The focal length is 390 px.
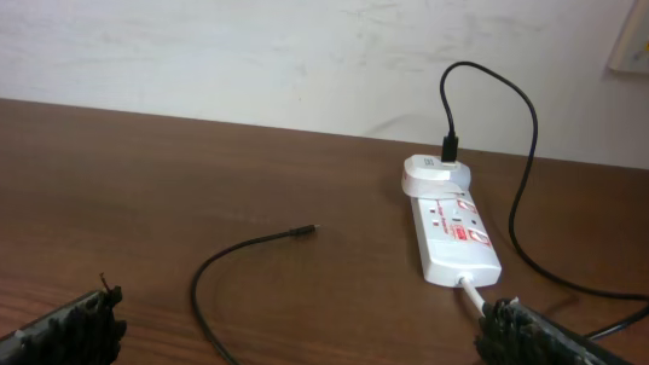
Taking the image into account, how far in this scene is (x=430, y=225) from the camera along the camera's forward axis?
387 mm

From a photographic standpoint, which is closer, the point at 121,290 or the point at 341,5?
the point at 121,290

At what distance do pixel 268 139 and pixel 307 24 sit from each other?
0.174m

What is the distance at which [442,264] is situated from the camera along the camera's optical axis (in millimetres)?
345

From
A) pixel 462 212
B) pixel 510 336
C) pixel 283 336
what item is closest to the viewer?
pixel 510 336

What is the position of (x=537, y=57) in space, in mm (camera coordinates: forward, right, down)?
(541, 290, -171)

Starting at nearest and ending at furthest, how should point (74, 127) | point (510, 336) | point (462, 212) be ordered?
point (510, 336)
point (462, 212)
point (74, 127)

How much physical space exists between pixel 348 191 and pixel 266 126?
22.0 centimetres

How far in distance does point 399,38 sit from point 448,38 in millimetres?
67

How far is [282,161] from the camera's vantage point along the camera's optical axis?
53.1 cm

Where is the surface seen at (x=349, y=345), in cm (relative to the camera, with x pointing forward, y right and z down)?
(29.2, 1.8, 11.9)

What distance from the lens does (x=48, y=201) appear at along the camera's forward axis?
41.2 centimetres

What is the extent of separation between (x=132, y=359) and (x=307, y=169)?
30.8cm

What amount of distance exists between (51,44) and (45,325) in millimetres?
695

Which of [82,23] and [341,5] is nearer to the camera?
[341,5]

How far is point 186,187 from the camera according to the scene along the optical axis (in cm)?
45.6

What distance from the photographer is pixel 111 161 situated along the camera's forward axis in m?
0.495

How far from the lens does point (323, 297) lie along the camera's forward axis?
329 millimetres

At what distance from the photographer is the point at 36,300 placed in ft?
0.977

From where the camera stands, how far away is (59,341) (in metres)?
0.072

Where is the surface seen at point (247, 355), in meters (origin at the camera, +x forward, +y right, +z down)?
(0.276, -0.054, 0.122)

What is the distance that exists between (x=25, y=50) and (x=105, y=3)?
6.90 inches

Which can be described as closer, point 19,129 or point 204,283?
point 204,283
